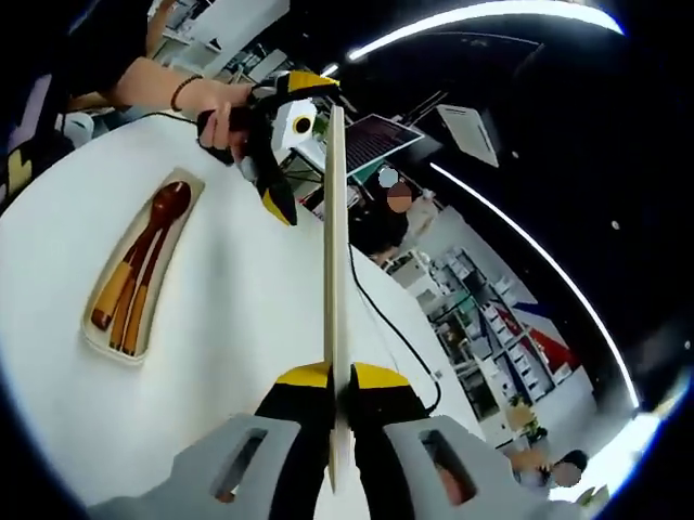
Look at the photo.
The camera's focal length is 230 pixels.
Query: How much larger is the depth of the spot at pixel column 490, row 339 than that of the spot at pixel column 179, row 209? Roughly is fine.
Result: 3.6 m
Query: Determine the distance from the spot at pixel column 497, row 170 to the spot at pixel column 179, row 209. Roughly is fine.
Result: 4.4 m
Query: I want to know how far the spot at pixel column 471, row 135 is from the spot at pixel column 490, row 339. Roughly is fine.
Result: 3.8 m
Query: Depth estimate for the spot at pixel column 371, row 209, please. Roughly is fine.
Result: 2.1 m
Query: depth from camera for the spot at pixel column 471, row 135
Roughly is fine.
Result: 2.5 m
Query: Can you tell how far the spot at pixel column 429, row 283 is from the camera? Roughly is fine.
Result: 3.4 m
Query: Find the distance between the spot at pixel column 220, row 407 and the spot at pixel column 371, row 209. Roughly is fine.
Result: 2.1 m
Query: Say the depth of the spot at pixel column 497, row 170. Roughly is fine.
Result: 3.1 m
